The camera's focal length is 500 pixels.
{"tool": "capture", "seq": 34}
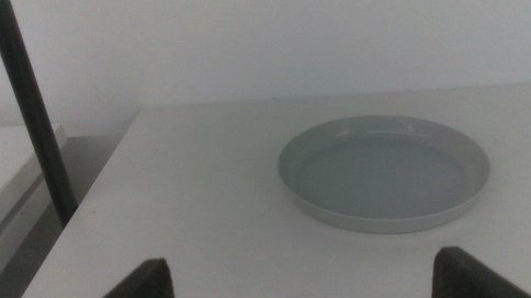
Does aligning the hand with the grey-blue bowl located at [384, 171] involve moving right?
yep
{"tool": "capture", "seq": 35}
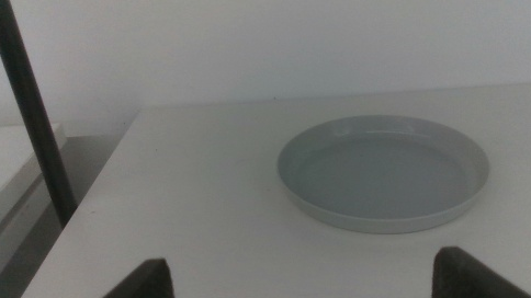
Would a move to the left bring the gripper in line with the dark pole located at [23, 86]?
yep
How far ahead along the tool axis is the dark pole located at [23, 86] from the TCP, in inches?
11.5 inches or so.
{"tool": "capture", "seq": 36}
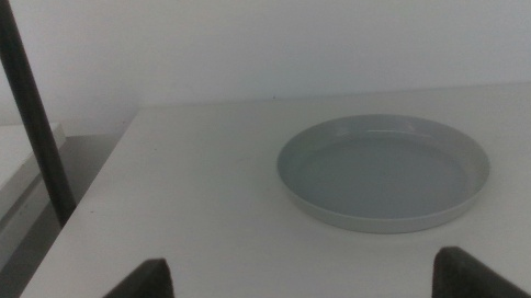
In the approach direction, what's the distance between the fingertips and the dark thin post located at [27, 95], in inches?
Around 11.6 inches to go.
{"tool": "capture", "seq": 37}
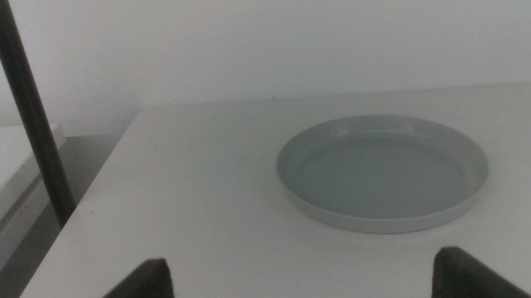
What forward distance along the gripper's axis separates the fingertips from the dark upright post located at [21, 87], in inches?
About 11.5 inches, forward only.
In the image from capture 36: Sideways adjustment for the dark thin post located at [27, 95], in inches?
Just about 8.4 inches left.
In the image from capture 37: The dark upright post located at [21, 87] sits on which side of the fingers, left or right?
Should be left.
